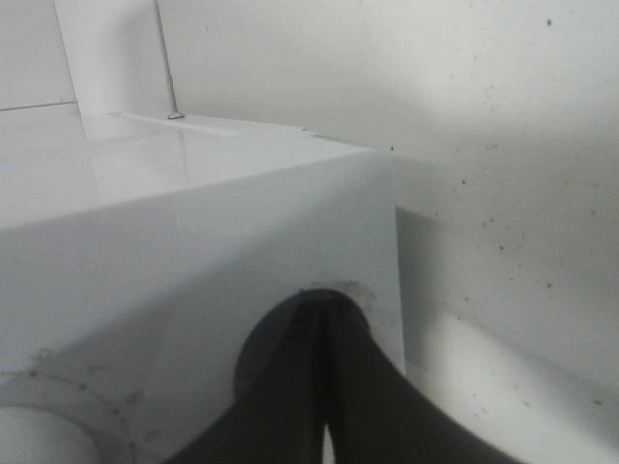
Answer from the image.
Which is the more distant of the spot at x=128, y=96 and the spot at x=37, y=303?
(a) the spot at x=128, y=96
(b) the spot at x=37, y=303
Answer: (a)
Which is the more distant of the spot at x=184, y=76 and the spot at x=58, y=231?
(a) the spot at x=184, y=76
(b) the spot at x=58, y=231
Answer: (a)
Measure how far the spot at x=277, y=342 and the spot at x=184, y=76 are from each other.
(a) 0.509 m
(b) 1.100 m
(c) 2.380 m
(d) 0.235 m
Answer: (d)
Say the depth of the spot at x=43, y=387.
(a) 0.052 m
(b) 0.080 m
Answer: (b)
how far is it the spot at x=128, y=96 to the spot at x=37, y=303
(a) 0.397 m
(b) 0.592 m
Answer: (a)
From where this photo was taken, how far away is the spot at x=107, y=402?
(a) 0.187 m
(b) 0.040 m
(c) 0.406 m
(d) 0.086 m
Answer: (d)
